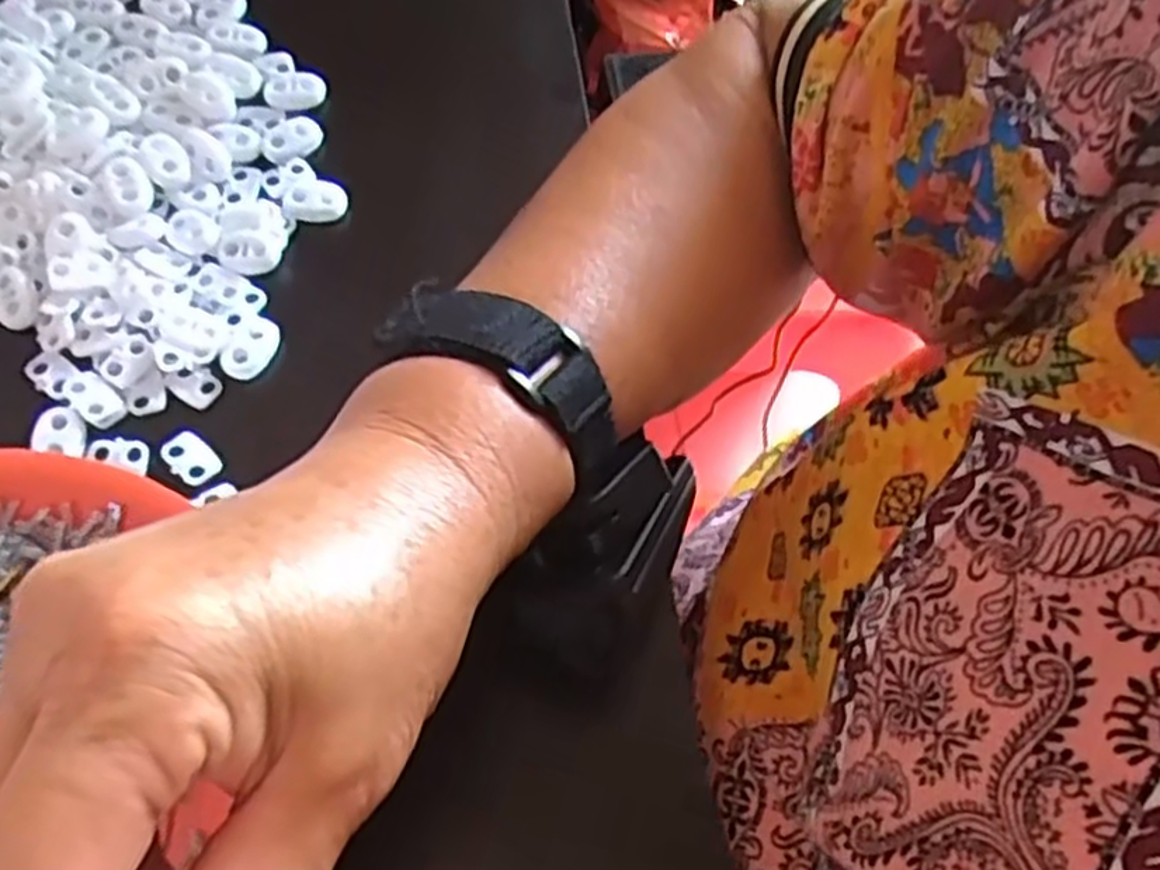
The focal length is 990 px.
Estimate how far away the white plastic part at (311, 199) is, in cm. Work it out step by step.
Edges: (281, 201), (348, 201)
Physical span ≈ 2.4 cm
Apparent span = 348 − 281 = 67 px
Depth = focal length × physical span / apparent span = 990 × 2.4 / 67 = 35.5 cm
